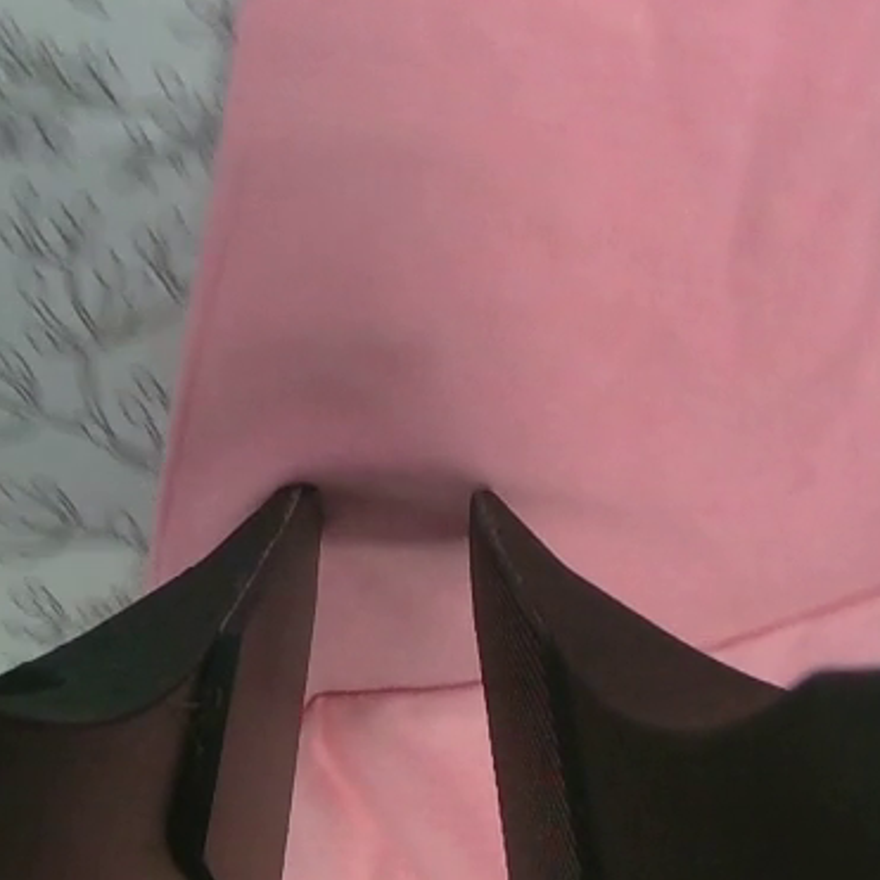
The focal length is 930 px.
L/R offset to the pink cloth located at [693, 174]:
44 millimetres to the right.
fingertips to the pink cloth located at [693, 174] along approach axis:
28 millimetres.
